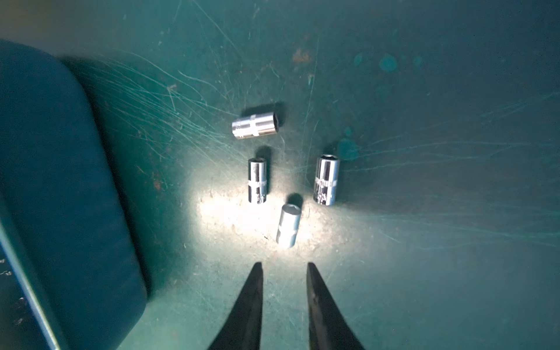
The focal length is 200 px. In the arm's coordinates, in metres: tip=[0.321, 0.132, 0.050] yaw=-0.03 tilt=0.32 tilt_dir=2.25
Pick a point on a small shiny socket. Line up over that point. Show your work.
Small shiny socket: pixel (290, 215)
Spot straight below the gripper: (290, 243)
Error right in the picture ≈ 0.000 m
Error up in the picture ≈ 0.018 m
Picture right, in the arm's axes = (cos(yaw), sin(yaw)) = (cos(-0.03), sin(-0.03)) = (1.000, -0.030)
Picture up, in the arm's axes = (-sin(yaw), cos(yaw)) = (0.030, 1.000)
Move = error right · picture right + error up · picture up = 0.000 · (1.000, -0.030) + 0.018 · (0.030, 1.000) = (0.001, 0.018) m
Target = tip + move = (0.321, 0.132) + (0.001, 0.018) = (0.322, 0.150) m
Length of the move = √(0.001² + 0.018²) = 0.018 m
Lined up before the move (within 0.02 m)? 0.018 < 0.02, so yes
